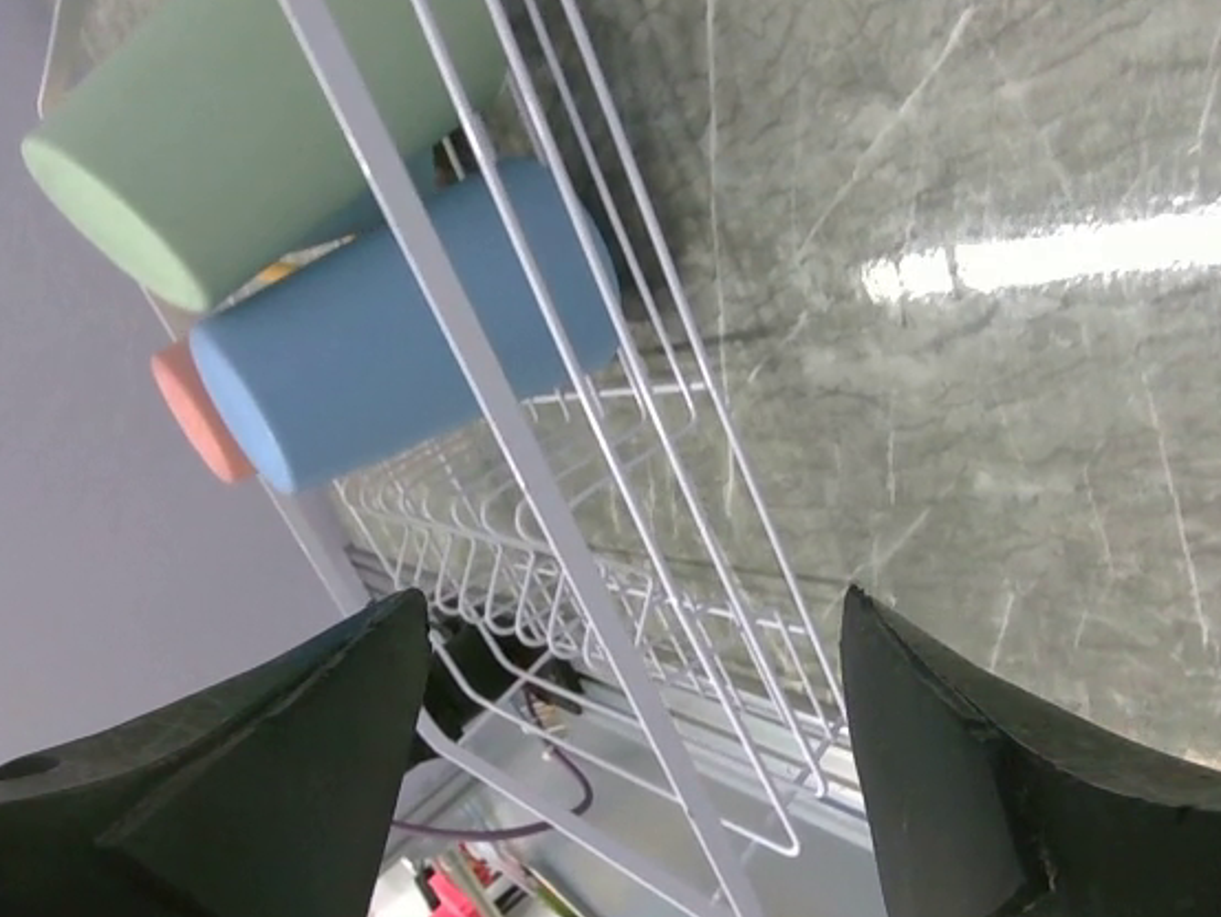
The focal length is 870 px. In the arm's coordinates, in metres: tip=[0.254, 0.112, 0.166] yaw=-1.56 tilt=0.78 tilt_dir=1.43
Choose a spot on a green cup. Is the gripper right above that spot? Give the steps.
Green cup: pixel (199, 162)
Going straight down, the gripper lands at: (1056, 281)
Offset right in the image ~ -0.178 m
Offset up in the image ~ 0.025 m
Image right, in the arm's axes = (cos(yaw), sin(yaw)) = (cos(-1.56), sin(-1.56)) = (0.011, -1.000)
Image up, in the arm's axes = (-sin(yaw), cos(yaw)) = (1.000, 0.011)
Move = offset right * image right + offset up * image up = -0.178 * (0.011, -1.000) + 0.025 * (1.000, 0.011) = (0.023, 0.178) m
Goal = tip + move = (0.254, 0.112) + (0.023, 0.178) = (0.277, 0.290) m
Length of the move = sqrt(0.023**2 + 0.178**2) = 0.179 m
Lined up (within 0.02 m)? 0.179 >= 0.02, so no
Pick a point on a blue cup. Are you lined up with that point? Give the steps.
Blue cup: pixel (331, 375)
Going straight down, the gripper lands at: (1056, 281)
Offset right in the image ~ -0.153 m
Offset up in the image ~ -0.036 m
Image right, in the arm's axes = (cos(yaw), sin(yaw)) = (cos(-1.56), sin(-1.56)) = (0.011, -1.000)
Image up, in the arm's axes = (-sin(yaw), cos(yaw)) = (1.000, 0.011)
Move = offset right * image right + offset up * image up = -0.153 * (0.011, -1.000) + (-0.036) * (1.000, 0.011) = (-0.038, 0.153) m
Goal = tip + move = (0.254, 0.112) + (-0.038, 0.153) = (0.216, 0.265) m
Length of the move = sqrt((-0.038)**2 + 0.153**2) = 0.158 m
Lined up (within 0.02 m)? 0.158 >= 0.02, so no
